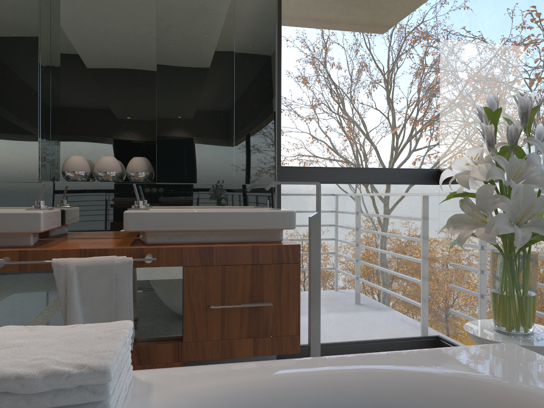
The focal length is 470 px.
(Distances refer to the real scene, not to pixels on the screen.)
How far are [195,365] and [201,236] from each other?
793mm

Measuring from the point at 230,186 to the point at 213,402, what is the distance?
1562 millimetres

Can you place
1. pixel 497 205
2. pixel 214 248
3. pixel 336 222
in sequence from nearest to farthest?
1. pixel 497 205
2. pixel 214 248
3. pixel 336 222

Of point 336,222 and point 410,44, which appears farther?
point 410,44

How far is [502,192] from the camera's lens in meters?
1.51

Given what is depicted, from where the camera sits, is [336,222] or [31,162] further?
[336,222]

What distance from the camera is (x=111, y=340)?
926 millimetres

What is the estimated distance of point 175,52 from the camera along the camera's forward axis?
2.39 meters

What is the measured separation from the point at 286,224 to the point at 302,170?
542 millimetres

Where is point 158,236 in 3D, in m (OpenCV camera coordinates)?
(-0.49, 0.16, 2.04)

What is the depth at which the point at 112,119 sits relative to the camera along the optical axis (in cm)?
255

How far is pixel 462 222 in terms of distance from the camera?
151 cm

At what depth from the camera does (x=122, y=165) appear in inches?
101

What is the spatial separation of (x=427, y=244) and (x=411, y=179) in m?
5.21

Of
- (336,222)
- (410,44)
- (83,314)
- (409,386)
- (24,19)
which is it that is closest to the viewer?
(409,386)

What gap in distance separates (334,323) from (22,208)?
592 cm

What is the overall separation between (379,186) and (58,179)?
359cm

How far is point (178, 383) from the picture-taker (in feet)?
3.40

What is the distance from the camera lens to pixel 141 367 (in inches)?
75.9

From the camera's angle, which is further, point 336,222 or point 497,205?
point 336,222

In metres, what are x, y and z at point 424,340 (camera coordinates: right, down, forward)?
(0.89, 0.82, 2.74)

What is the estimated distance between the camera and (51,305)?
190 centimetres

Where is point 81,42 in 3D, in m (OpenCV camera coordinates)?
(-1.02, -0.84, 2.51)
